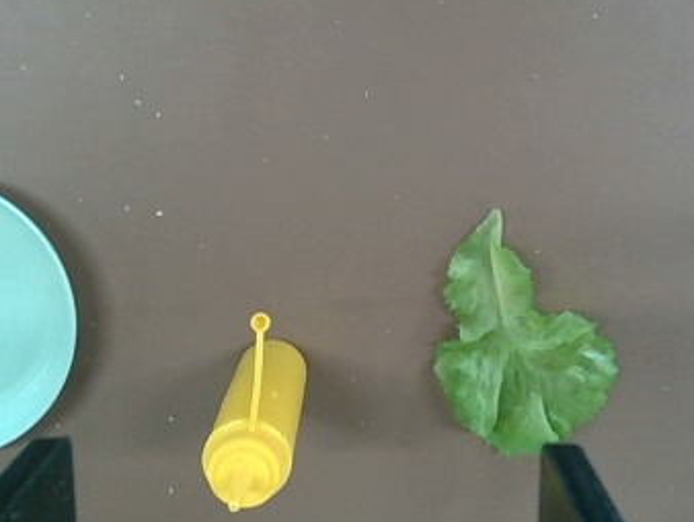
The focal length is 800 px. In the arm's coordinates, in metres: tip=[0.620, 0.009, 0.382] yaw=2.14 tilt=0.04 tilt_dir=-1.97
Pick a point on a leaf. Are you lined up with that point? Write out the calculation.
Leaf: pixel (522, 373)
Going straight down, the gripper lands at: (359, 213)
Gap right in the picture: about 0.111 m
Gap up in the picture: about -0.111 m
Picture right, in the arm's axes = (cos(yaw), sin(yaw)) = (cos(2.14), sin(2.14)) = (-0.539, 0.842)
Picture up, in the arm's axes = (-sin(yaw), cos(yaw)) = (-0.842, -0.539)
Move = gap right * picture right + gap up * picture up = 0.111 * (-0.539, 0.842) + (-0.111) * (-0.842, -0.539) = (0.034, 0.153) m
Goal = tip + move = (0.620, 0.009) + (0.034, 0.153) = (0.654, 0.162) m
Distance to move = sqrt(0.034^2 + 0.153^2) = 0.157 m
Lined up (within 0.02 m)? 0.157 >= 0.02, so no
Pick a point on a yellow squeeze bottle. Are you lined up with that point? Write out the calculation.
Yellow squeeze bottle: pixel (249, 446)
Going straight down, the gripper lands at: (359, 213)
Gap right in the picture: about -0.055 m
Gap up in the picture: about -0.100 m
Picture right, in the arm's axes = (cos(yaw), sin(yaw)) = (cos(2.14), sin(2.14)) = (-0.539, 0.842)
Picture up, in the arm's axes = (-sin(yaw), cos(yaw)) = (-0.842, -0.539)
Move = gap right * picture right + gap up * picture up = -0.055 * (-0.539, 0.842) + (-0.100) * (-0.842, -0.539) = (0.114, 0.008) m
Goal = tip + move = (0.620, 0.009) + (0.114, 0.008) = (0.734, 0.017) m
Distance to move = sqrt(0.114^2 + 0.008^2) = 0.114 m
Lined up (within 0.02 m)? 0.114 >= 0.02, so no
